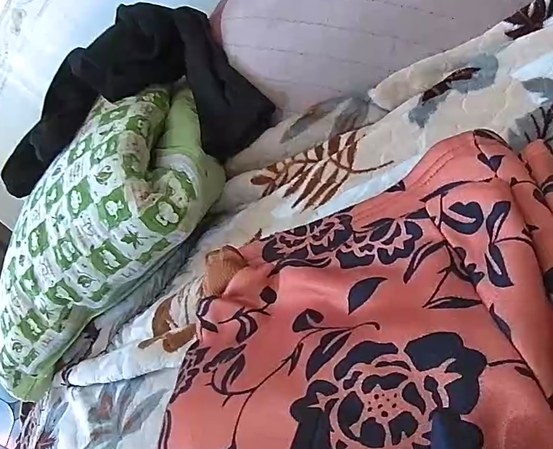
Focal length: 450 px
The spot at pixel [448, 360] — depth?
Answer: 13.6 cm
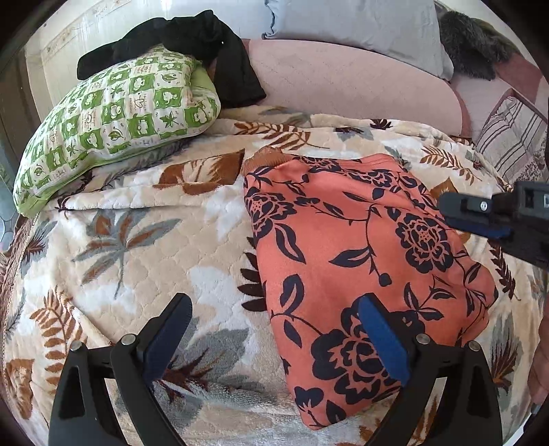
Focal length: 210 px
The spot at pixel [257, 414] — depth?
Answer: 12.1 cm
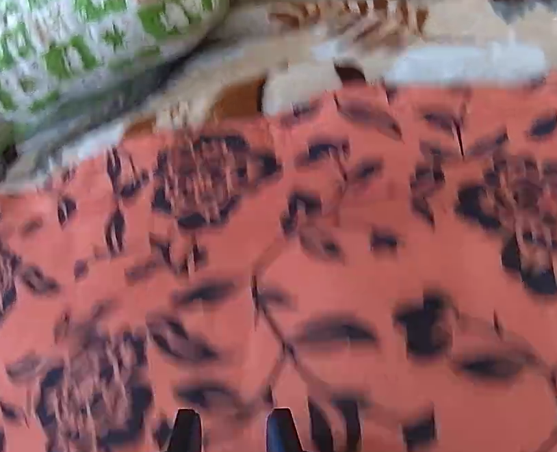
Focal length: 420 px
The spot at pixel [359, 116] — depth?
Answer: 22.0 cm
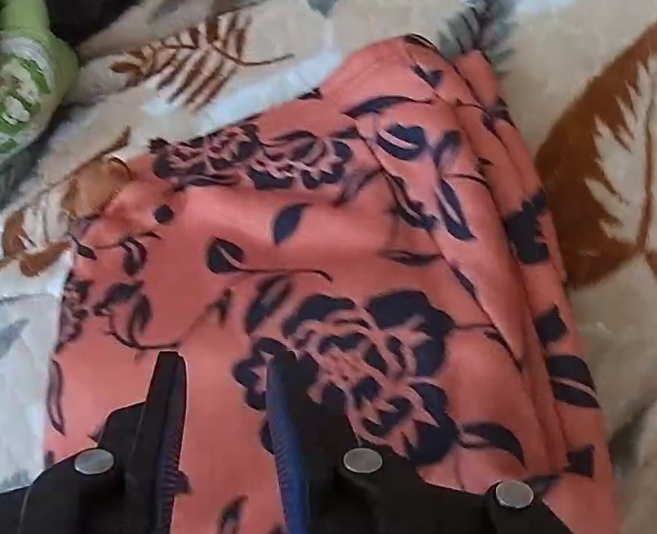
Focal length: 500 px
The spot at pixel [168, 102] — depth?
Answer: 35.8 cm
